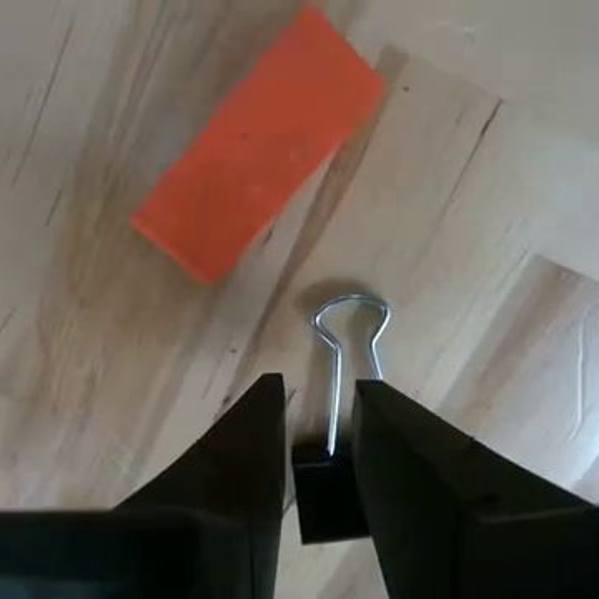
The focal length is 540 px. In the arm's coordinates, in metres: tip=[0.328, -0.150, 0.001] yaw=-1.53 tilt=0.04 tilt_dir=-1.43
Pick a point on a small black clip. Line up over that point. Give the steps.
Small black clip: at (325, 488)
Where the gripper would land: (322, 381)
Gap right in the picture ≈ 0.001 m
Gap up in the picture ≈ -0.023 m
Picture right, in the arm's axes = (cos(yaw), sin(yaw)) = (cos(-1.53), sin(-1.53)) = (0.041, -0.999)
Picture up, in the arm's axes = (-sin(yaw), cos(yaw)) = (0.999, 0.041)
Move = gap right × picture right + gap up × picture up = 0.001 × (0.041, -0.999) + (-0.023) × (0.999, 0.041) = (-0.023, -0.002) m
New position = tip + move = (0.328, -0.150) + (-0.023, -0.002) = (0.305, -0.152) m
Length of the move = √((-0.023)² + (-0.002)²) = 0.023 m
Lined up before the move (within 0.02 m)? 0.023 ≥ 0.02, so no
